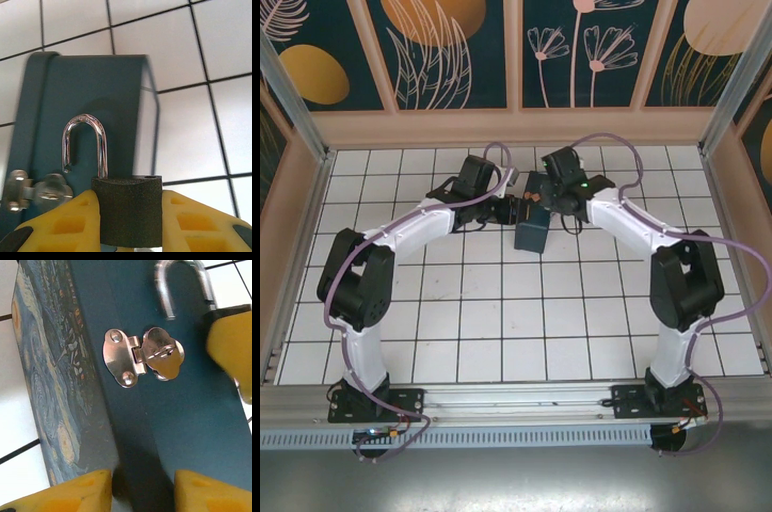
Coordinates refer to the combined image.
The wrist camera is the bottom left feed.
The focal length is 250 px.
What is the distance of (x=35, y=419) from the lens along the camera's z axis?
19.4cm

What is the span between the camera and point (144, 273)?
112 mm

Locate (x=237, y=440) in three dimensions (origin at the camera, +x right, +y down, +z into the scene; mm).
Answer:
(52, 26, 115)

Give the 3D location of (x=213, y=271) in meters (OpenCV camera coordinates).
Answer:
(0.120, -0.157, 0.343)

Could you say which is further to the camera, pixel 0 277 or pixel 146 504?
pixel 0 277

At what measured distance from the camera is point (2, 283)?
21.2cm

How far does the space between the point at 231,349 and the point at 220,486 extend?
55 mm

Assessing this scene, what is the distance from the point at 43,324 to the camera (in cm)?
13.4

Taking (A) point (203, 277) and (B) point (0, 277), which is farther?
(B) point (0, 277)

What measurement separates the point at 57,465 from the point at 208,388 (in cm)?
10.6

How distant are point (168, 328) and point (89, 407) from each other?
0.048 meters

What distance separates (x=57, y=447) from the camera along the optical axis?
0.153 meters

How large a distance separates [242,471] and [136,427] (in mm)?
61

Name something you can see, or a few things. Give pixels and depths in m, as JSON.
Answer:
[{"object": "padlock", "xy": [182, 280], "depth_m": 0.121}, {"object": "box", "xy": [191, 414], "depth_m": 0.106}]

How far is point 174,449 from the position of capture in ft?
0.323

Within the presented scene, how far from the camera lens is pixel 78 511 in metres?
0.064

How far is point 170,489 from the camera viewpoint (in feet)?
0.287

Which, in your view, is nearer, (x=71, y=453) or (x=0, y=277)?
(x=71, y=453)
